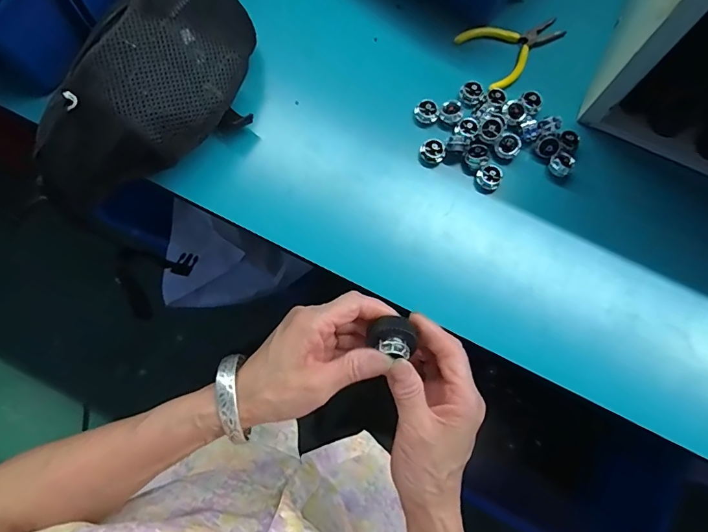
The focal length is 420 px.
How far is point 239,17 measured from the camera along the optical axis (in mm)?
437

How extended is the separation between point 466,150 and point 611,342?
230 millimetres

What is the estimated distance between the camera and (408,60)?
467 millimetres

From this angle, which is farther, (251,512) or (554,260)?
(554,260)

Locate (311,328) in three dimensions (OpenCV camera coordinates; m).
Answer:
(-0.029, 0.042, 0.284)

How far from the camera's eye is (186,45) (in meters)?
0.383

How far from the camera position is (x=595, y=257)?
418 millimetres

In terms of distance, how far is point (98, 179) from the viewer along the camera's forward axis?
1.219 feet

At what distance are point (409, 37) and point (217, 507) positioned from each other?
50.8 cm

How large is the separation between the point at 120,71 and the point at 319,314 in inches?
10.64

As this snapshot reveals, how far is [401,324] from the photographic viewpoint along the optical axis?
312 millimetres

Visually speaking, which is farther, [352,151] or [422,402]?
[352,151]

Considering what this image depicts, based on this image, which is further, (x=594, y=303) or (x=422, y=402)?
(x=594, y=303)

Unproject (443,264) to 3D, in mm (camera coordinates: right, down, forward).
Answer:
(87, -2, 409)

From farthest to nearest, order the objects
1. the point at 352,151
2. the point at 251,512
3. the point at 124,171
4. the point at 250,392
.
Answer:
the point at 352,151 > the point at 124,171 > the point at 251,512 > the point at 250,392

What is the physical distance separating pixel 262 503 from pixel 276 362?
0.152m

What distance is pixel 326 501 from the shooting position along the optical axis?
40.3 centimetres

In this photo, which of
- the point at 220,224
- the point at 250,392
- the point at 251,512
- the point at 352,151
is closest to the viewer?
the point at 250,392

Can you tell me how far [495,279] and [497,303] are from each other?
23 mm

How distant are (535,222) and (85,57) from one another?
436 mm

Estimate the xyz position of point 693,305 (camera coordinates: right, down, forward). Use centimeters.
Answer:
(32.6, 3.8, 40.3)

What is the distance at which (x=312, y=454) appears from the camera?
48.9 centimetres

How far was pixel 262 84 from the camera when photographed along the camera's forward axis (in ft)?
1.523
